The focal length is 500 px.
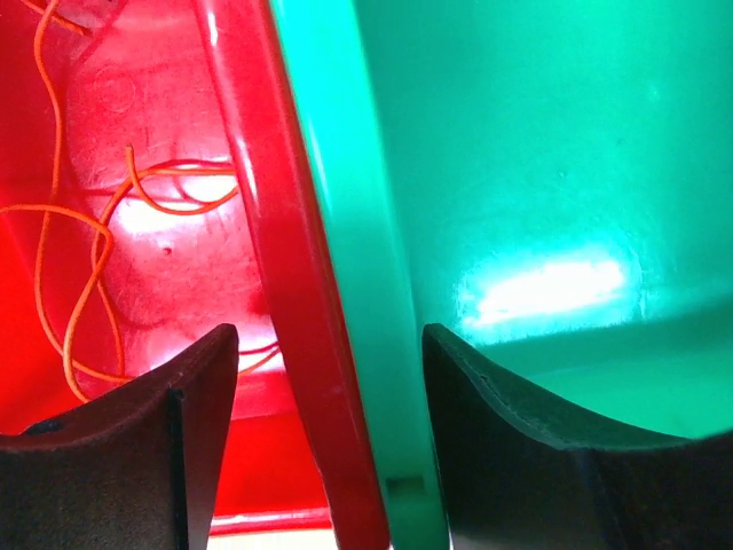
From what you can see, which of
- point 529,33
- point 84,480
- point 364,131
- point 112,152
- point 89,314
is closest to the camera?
point 84,480

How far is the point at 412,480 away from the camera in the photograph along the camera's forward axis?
9.7 centimetres

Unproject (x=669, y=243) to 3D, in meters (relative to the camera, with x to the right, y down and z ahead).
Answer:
(0.105, -0.011, 0.179)

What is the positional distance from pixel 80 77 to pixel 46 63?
0.040ft

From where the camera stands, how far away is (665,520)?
47 mm

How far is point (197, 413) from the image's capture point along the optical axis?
101 millimetres

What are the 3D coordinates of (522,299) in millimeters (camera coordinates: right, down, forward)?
(57, 9, 185)

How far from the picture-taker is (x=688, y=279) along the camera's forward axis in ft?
0.603

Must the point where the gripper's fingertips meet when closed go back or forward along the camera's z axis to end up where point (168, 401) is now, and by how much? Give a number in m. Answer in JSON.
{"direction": "back", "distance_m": 0.062}

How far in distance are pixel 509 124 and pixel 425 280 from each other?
5.9 centimetres

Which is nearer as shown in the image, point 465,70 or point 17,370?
point 465,70

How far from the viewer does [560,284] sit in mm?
183

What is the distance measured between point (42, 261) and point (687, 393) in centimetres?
25.1

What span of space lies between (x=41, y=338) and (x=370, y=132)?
0.191 metres

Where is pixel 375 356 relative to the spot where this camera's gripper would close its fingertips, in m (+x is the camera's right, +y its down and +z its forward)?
(0.013, -0.003, -0.059)

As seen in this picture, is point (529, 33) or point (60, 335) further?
point (60, 335)

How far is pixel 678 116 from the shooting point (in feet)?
0.522

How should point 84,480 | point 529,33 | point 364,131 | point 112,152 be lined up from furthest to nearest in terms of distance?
point 112,152
point 529,33
point 364,131
point 84,480

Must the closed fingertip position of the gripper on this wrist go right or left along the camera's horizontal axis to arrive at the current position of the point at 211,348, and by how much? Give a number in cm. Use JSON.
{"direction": "left", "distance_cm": 2.6}

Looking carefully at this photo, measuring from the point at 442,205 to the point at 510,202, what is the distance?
0.023m

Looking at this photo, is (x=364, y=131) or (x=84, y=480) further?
(x=364, y=131)

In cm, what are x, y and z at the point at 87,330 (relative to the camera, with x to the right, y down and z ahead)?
(-11.8, 2.4, 20.2)

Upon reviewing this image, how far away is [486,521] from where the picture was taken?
0.293 ft

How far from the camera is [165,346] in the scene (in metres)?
0.201

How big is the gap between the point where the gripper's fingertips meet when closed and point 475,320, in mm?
64

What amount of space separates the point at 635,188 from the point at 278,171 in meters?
0.135

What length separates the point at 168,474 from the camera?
0.276 ft
